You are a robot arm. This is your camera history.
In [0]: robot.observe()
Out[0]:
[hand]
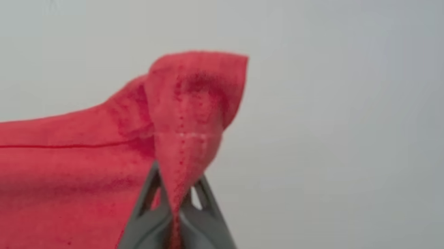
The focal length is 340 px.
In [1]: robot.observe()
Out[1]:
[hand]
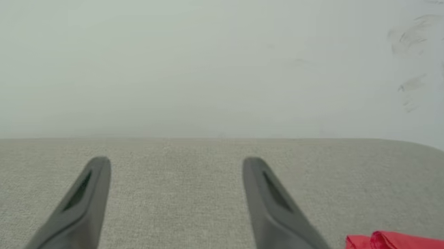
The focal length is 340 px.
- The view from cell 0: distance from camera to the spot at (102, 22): 45.9 cm
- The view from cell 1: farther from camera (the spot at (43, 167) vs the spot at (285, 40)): the spot at (285, 40)
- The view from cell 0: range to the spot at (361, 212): 45.4 cm
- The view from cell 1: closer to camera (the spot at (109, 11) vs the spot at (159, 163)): the spot at (159, 163)
